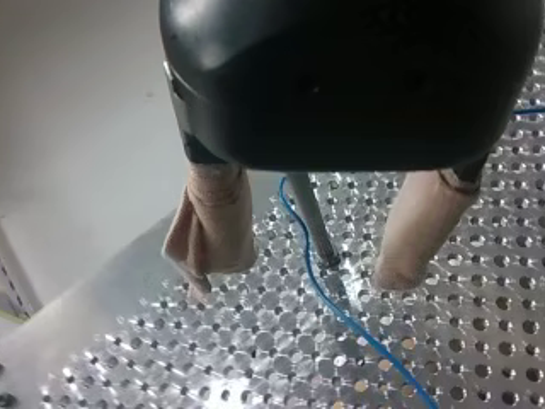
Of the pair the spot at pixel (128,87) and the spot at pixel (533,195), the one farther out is the spot at pixel (128,87).
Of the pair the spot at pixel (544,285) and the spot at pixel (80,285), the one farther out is the spot at pixel (80,285).
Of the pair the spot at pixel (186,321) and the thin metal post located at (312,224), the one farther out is the spot at pixel (186,321).
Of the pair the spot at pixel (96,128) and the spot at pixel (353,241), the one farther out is the spot at pixel (96,128).
